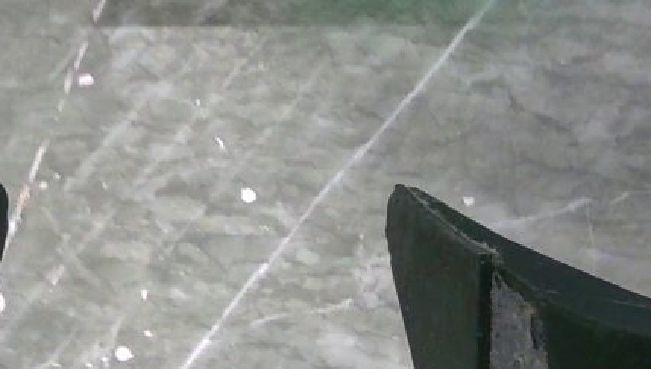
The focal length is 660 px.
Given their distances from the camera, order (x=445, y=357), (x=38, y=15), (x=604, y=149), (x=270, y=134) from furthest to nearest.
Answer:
1. (x=38, y=15)
2. (x=270, y=134)
3. (x=604, y=149)
4. (x=445, y=357)

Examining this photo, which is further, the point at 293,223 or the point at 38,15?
the point at 38,15

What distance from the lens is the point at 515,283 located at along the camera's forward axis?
0.304ft

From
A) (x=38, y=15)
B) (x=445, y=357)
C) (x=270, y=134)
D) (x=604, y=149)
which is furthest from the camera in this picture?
(x=38, y=15)

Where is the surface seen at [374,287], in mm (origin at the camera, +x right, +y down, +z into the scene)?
(20, 44, 298)

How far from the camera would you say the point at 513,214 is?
0.295 m

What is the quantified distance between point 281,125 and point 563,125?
0.123 meters

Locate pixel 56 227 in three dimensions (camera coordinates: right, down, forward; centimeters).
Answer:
(-13.8, 2.3, 32.5)

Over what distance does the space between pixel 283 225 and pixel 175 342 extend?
2.90 inches

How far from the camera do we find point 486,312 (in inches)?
3.93

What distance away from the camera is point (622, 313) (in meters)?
0.078

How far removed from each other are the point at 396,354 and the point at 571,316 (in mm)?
221

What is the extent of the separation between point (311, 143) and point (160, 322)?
110 mm

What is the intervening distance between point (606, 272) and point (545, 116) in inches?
2.66

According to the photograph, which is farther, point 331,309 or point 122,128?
point 122,128

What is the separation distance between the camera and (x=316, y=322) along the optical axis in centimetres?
29.9

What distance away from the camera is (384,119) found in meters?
0.310

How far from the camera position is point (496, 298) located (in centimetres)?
9.5

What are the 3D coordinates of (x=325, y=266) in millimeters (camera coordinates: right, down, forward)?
(-1, 36, 302)

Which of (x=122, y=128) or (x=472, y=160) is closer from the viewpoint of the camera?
(x=472, y=160)

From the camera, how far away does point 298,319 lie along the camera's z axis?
0.984ft

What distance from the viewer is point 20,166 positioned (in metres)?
0.334

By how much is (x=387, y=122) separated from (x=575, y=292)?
0.224m
